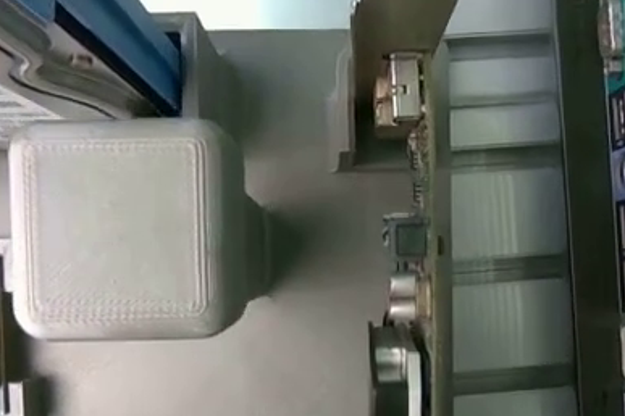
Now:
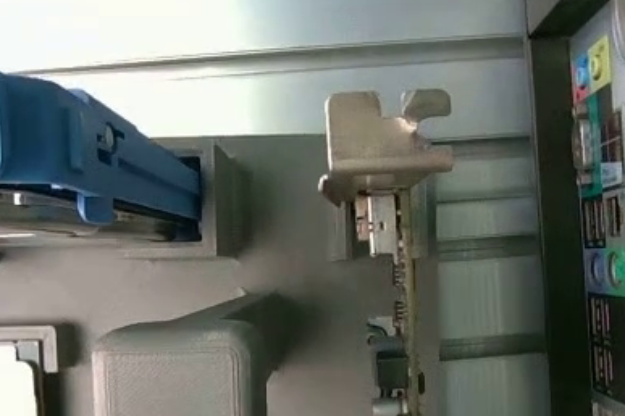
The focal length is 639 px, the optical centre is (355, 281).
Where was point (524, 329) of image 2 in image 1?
[540, 250]
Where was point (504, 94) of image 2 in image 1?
out of view
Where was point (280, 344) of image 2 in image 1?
[273, 263]
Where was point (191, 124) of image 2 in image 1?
hidden
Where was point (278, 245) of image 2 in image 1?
[268, 154]
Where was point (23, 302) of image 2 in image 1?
out of view
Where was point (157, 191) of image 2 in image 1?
[120, 33]
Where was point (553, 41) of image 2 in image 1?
out of view
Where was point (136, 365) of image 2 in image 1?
[69, 159]
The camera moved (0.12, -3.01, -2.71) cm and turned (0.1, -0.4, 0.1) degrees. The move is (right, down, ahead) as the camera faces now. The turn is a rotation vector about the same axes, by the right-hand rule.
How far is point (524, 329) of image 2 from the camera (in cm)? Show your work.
In image 1: (540, 250)
Lens distortion: small
With the camera's turn undone = (540, 250) rotated by (-0.1, 0.4, -0.1) degrees = (545, 251)
Disparity in y = 251 - 329 = -78 px
Pixels from centre = 251 - 281 = -30 px
Depth = (focal length * move down - pixels from centre * move ahead) / disparity = (639 * (-3.01) - (-30) * (-2.71)) / (-78) = (-1923.39 - 81.3) / (-78) = -2004.69 / (-78) = 25.7 cm
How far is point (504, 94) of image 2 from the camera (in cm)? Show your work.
In image 1: out of view, so can't triangulate
Depth by eye ~ 25.1 cm
